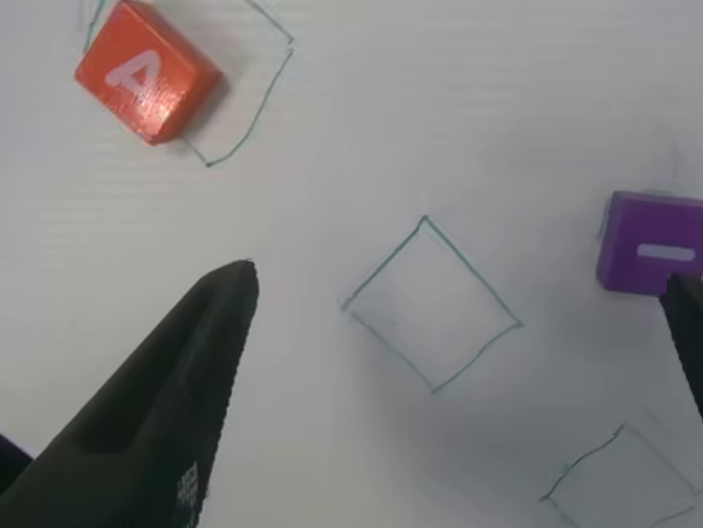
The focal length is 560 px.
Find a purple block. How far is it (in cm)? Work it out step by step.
Location: (657, 236)
Opposite edges: (649, 294), (666, 196)
Size in pixels = sqrt((666 - 649)^2 + (294 - 196)^2) = 99 px
Actual size ≈ 3.1 cm
Distance = focal length * actual size / size in pixels = 560 * 3.1 / 99 = 17.5 cm
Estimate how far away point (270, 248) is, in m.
0.198
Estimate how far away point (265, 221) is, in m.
0.195
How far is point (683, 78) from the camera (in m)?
0.167
